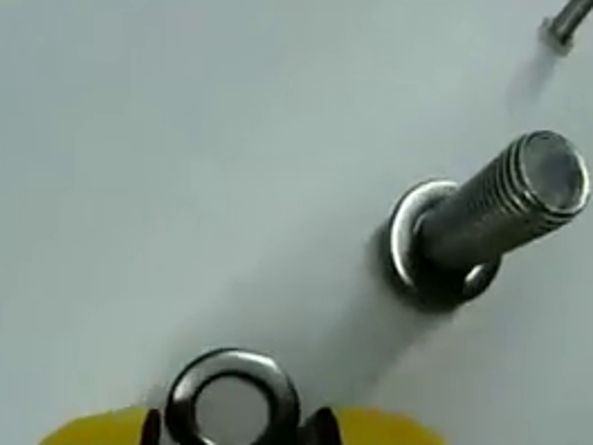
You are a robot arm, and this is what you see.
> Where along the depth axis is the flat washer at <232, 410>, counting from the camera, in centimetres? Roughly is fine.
Approximately 13 cm.
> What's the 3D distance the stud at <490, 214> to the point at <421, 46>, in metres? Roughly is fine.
Around 0.10 m, point to point.
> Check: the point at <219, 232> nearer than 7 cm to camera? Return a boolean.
False
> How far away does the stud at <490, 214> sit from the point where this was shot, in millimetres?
About 98 mm.
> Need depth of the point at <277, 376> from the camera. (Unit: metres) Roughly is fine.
Close to 0.13 m.
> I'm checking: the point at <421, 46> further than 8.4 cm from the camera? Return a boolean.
True
